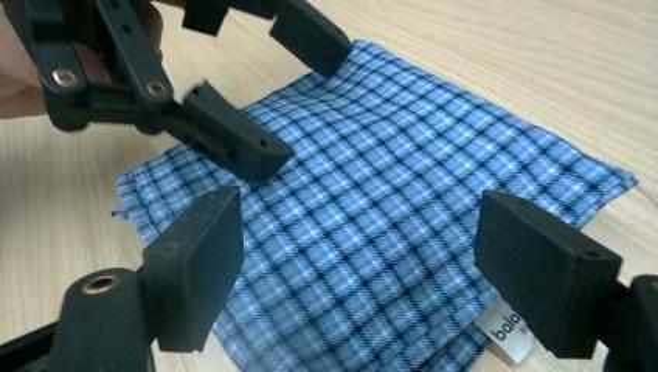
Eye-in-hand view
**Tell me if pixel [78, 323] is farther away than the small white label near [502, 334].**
No.

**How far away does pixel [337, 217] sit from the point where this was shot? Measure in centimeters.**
12.6 centimeters.

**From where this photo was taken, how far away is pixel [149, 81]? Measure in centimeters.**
10.2 centimeters.

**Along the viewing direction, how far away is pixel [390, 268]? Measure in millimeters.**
121 millimeters.

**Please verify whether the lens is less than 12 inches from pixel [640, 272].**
Yes.

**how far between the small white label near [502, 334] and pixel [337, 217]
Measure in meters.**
0.078 meters.

